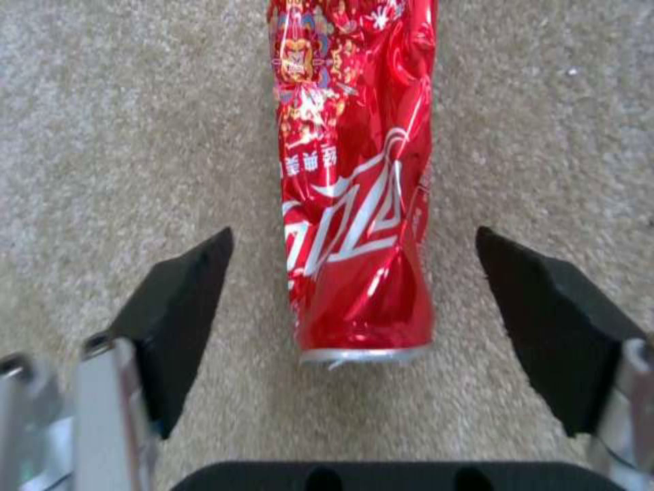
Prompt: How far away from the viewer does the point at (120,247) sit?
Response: 18.9 centimeters

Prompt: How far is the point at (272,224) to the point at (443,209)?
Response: 8.2 centimeters

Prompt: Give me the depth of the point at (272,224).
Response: 16.7 centimeters

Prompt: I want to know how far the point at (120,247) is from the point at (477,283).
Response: 19.0 centimeters

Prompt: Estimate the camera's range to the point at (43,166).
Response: 20.3 centimeters

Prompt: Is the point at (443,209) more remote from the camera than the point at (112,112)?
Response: no

